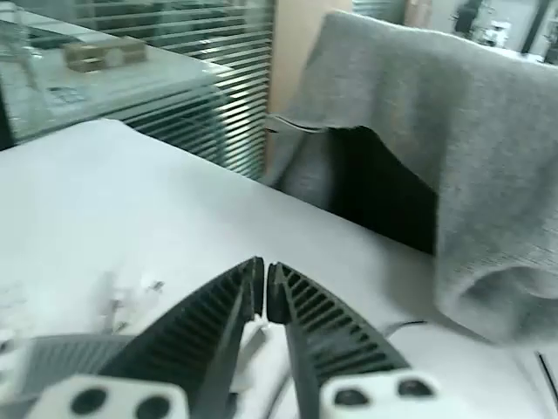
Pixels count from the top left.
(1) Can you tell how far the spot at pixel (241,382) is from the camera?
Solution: 12.7 inches
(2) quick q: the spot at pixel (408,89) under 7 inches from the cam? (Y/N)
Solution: N
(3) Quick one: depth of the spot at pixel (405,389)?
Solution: 3.1 inches
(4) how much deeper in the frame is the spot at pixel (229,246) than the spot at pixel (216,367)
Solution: 14.0 inches
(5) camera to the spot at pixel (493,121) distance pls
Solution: 12.6 inches
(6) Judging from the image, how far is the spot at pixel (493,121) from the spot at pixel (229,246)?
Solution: 11.1 inches
